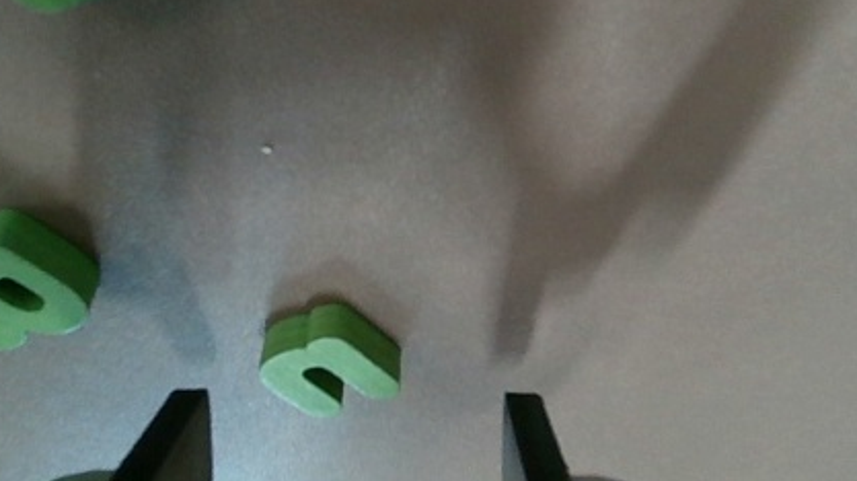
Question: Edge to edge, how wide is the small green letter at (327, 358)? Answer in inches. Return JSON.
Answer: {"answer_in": 1}

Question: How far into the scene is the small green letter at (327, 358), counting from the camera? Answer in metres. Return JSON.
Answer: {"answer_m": 0.15}

